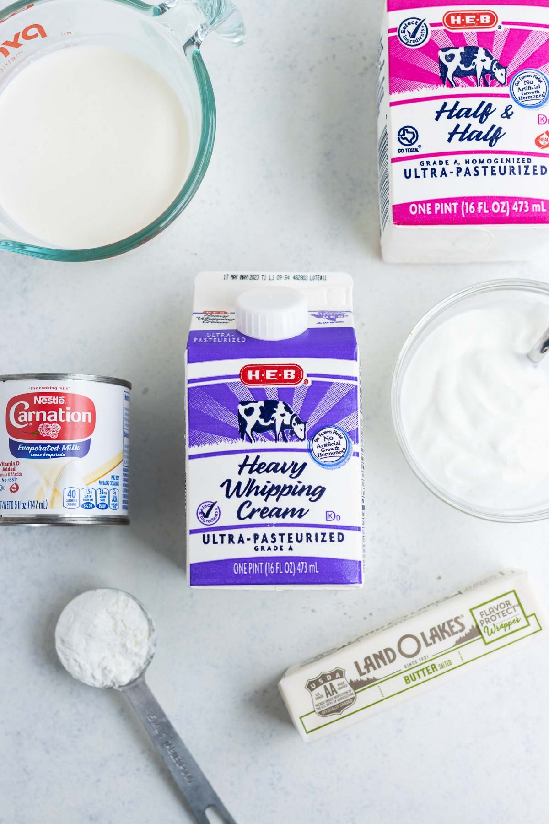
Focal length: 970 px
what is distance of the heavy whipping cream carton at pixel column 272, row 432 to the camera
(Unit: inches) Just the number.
16.1
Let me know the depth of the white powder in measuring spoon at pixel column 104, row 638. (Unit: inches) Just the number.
17.9
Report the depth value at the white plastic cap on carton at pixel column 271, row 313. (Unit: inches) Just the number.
16.0
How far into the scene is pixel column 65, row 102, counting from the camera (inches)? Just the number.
17.4
